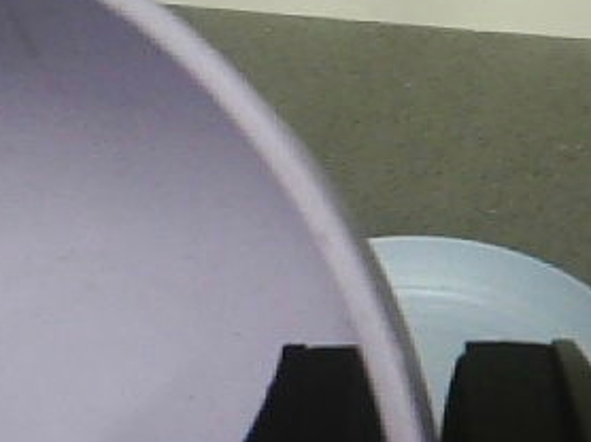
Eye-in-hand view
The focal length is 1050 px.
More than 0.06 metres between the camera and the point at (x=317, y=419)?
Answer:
Yes.
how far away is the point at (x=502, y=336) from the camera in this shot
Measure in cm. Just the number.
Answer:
47.0
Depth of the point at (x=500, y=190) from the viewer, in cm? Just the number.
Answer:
58.6
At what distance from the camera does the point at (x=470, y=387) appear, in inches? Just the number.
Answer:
4.1
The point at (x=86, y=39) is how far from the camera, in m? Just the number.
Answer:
0.133
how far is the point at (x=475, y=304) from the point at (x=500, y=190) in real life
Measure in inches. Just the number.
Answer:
4.5
